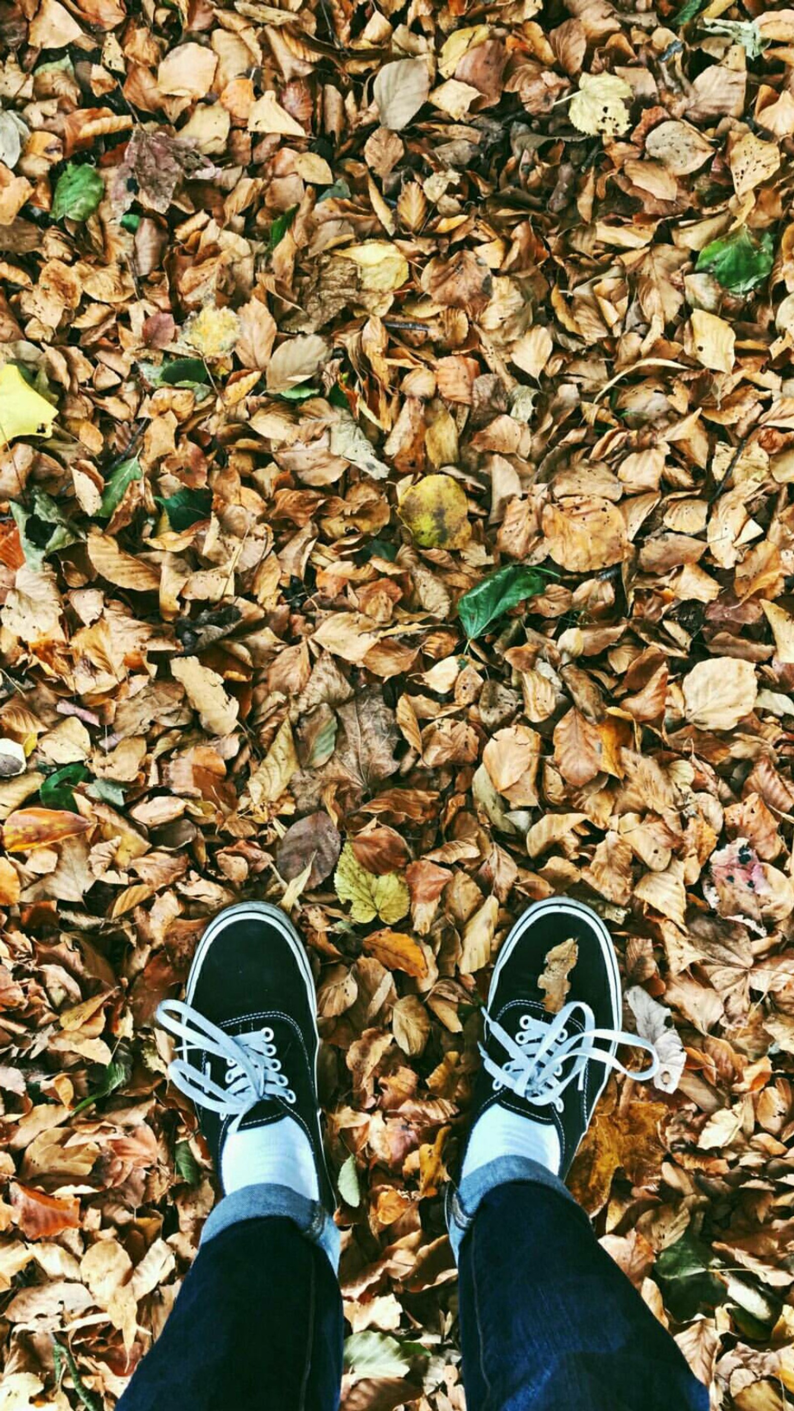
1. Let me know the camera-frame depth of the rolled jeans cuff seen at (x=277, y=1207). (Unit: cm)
66.4 cm
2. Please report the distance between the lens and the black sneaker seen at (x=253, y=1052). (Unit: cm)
76.0 cm
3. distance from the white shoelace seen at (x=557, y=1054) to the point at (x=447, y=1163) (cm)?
11.5 cm
